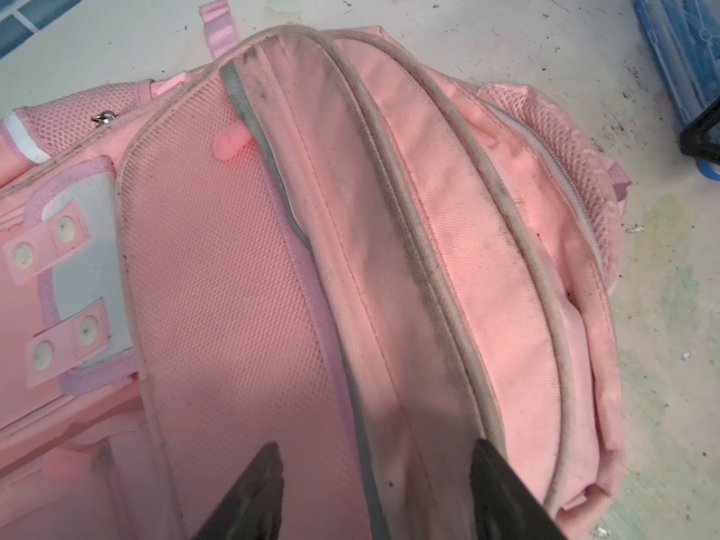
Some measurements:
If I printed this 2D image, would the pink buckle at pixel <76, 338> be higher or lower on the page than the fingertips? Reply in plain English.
In the 2D image, the pink buckle at pixel <76, 338> appears higher than the fingertips.
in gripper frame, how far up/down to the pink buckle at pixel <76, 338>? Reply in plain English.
Shift 41 millimeters down.
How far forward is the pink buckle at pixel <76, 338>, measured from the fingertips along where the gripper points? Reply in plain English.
Approximately 98 millimeters.
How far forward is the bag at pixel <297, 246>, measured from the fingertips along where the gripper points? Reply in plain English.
Approximately 76 millimeters.
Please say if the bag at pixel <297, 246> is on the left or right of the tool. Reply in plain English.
Left, judging by the image.
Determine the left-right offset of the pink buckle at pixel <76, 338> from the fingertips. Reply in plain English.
From here, 165 millimeters to the left.
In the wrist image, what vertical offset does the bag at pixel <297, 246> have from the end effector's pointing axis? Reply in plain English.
Just 21 millimeters up.
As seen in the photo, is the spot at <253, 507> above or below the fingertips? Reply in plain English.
In the photo, the spot at <253, 507> is below the fingertips.
